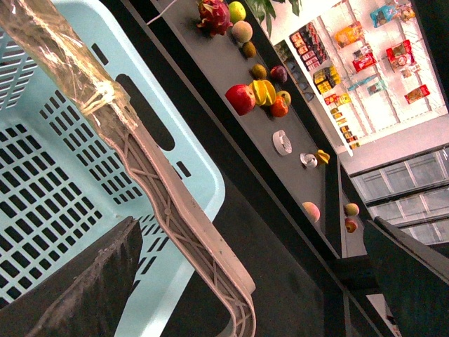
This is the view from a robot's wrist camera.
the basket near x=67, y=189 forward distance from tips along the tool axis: 250 mm
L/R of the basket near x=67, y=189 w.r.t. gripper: left
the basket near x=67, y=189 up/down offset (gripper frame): 152 mm down
